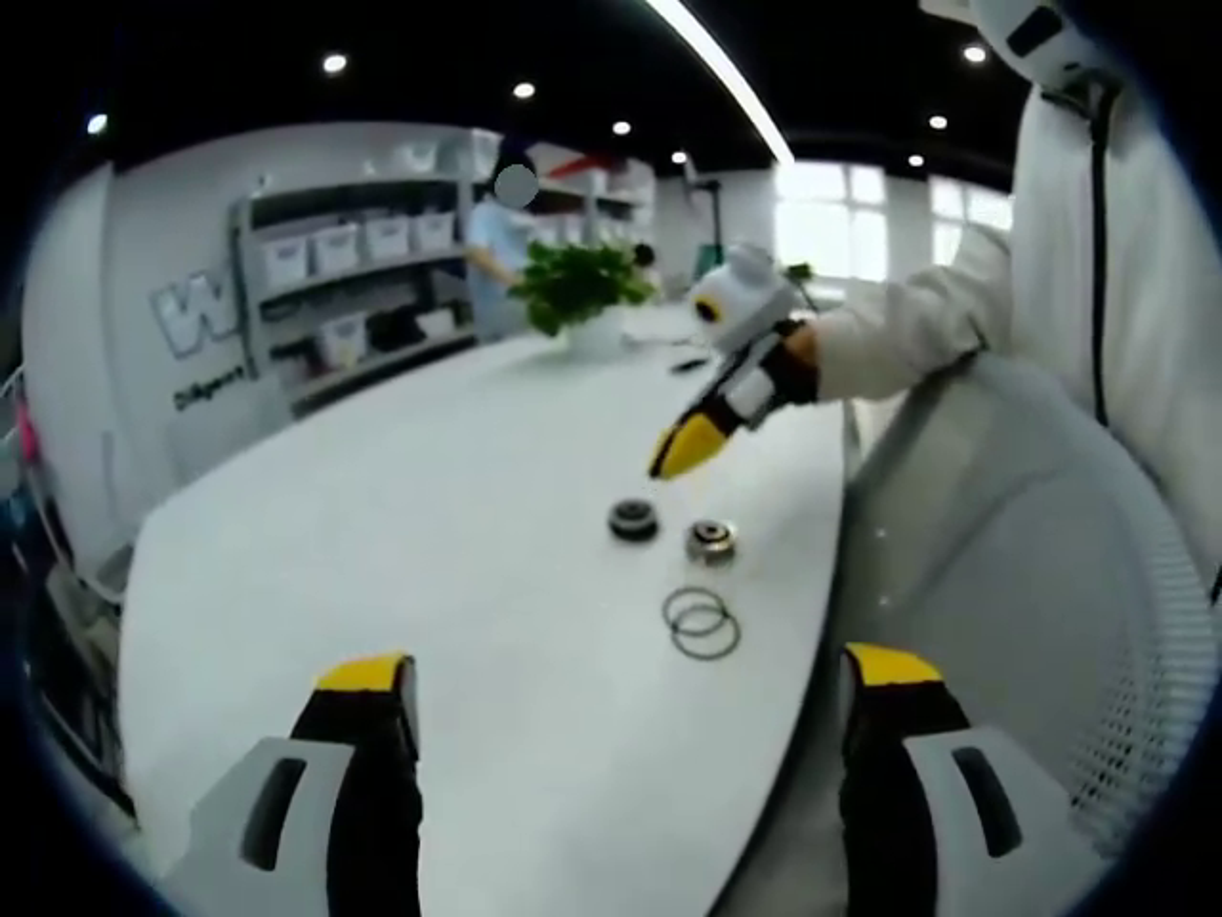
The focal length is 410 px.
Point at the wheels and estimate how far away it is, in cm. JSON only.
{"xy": [632, 518], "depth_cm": 33.8}
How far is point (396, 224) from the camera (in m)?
1.722
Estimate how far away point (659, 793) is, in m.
0.154
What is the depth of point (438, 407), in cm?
75.2
